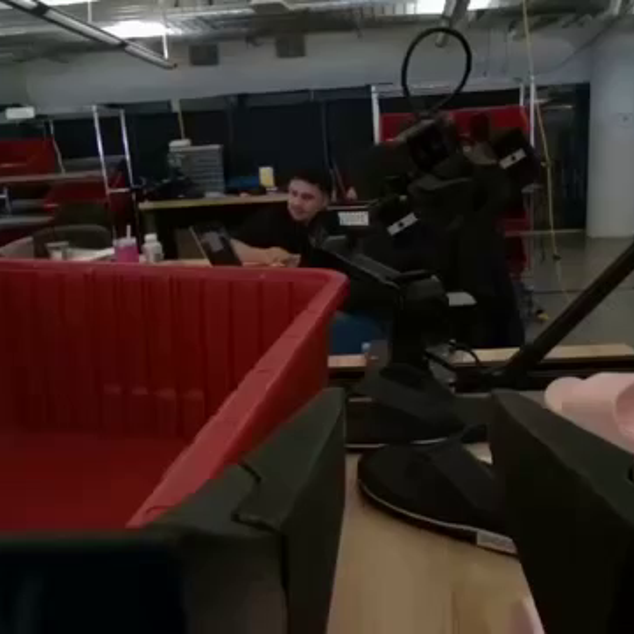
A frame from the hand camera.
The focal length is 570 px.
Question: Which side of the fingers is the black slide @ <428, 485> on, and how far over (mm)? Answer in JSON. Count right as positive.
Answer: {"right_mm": 45}

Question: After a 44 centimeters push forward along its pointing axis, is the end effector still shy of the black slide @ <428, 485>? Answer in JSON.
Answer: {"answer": false}

